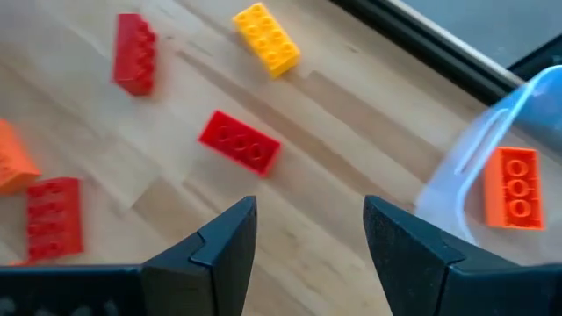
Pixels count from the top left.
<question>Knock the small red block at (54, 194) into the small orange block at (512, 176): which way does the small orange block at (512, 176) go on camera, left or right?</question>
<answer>right</answer>
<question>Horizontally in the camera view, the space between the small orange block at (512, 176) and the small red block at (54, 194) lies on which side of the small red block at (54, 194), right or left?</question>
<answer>right</answer>
